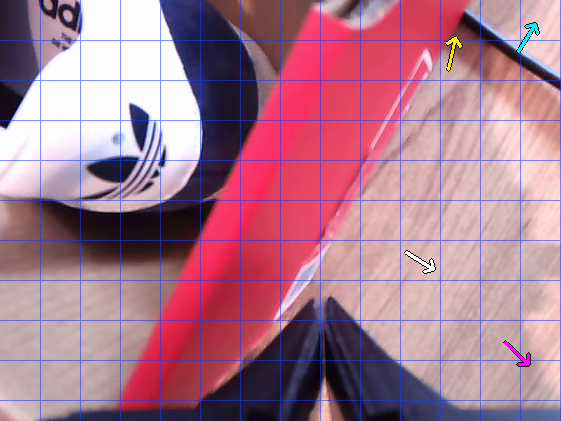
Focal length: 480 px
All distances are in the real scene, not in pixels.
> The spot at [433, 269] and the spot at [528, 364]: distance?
1.8 in.
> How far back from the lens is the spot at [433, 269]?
6.8 in.
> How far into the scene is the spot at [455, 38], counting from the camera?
6.3 in.
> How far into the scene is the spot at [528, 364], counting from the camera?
6.4 in.
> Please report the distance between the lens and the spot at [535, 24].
6.0 in.
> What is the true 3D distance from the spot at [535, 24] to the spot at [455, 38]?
1.0 in.
